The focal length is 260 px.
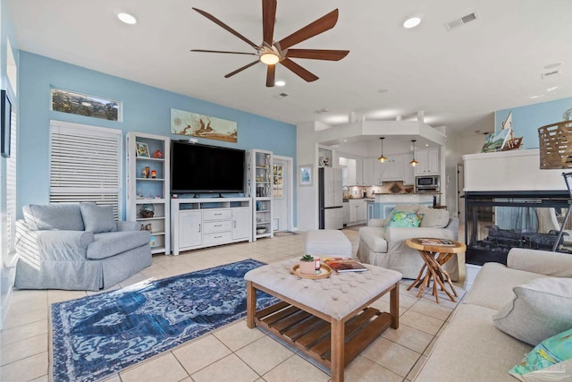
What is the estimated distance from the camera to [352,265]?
210 centimetres

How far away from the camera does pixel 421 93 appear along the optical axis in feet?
15.6

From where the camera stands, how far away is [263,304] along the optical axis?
8.09 ft

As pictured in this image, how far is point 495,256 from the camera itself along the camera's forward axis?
2.77 metres

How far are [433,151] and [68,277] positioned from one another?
8.40m

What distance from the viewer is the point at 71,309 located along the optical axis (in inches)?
92.0

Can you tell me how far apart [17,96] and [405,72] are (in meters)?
5.31

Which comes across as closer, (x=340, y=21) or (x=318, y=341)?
(x=318, y=341)

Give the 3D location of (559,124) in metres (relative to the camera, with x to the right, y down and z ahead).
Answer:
(1.94, -0.47, 1.82)

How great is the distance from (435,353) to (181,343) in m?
1.64

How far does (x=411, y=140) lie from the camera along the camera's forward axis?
7.01 m

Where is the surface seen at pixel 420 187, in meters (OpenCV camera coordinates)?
(4.06, -0.11, 7.72)

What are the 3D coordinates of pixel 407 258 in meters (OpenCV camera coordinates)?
(1.46, 0.81, 3.10)

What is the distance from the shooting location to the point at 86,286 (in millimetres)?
2787

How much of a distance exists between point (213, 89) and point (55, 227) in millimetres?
3072

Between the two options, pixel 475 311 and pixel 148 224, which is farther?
pixel 148 224

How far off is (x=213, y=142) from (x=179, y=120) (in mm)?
784

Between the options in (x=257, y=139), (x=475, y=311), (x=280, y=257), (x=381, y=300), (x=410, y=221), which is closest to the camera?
(x=475, y=311)

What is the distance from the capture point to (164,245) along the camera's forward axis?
447 centimetres

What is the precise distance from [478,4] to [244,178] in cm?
438

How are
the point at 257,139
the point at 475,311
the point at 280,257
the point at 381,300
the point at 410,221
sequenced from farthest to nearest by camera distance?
the point at 257,139 → the point at 280,257 → the point at 410,221 → the point at 381,300 → the point at 475,311

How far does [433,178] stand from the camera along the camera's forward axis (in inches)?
293
